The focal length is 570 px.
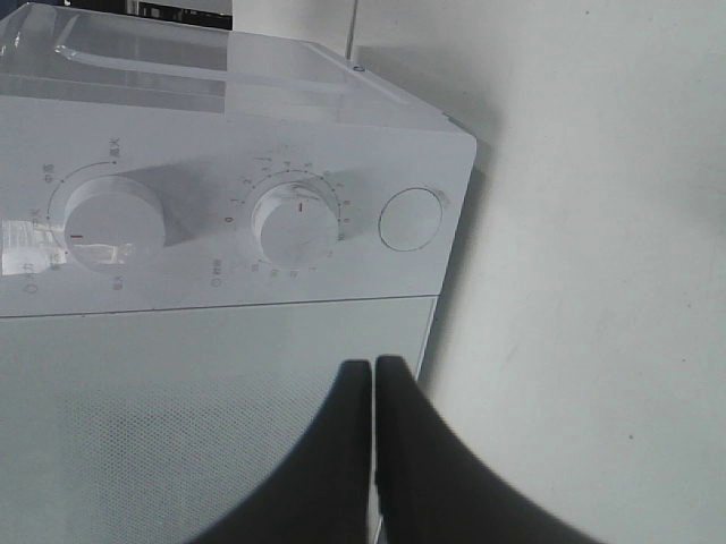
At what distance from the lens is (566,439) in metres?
0.239

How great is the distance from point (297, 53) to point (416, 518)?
404mm

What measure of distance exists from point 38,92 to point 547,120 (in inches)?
8.25

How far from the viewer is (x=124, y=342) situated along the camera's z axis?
0.869ft

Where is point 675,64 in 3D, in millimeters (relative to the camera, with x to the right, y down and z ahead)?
(109, -66, 200)

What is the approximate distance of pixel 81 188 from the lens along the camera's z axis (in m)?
0.215

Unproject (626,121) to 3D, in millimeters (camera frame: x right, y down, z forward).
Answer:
(101, -49, 218)

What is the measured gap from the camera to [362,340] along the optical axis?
12.27 inches

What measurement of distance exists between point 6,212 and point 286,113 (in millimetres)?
117

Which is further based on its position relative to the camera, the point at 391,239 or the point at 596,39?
the point at 391,239

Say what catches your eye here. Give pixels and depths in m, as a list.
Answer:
- microwave (228, 149): 0.238 m

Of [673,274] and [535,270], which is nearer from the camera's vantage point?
[673,274]

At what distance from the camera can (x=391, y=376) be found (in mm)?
107

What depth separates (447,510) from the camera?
6.7 cm

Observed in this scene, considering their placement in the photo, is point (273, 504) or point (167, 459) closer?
point (273, 504)

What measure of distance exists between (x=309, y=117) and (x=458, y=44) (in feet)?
0.419

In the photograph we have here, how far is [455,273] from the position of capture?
12.68 inches

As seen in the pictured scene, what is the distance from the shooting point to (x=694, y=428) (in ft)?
0.613
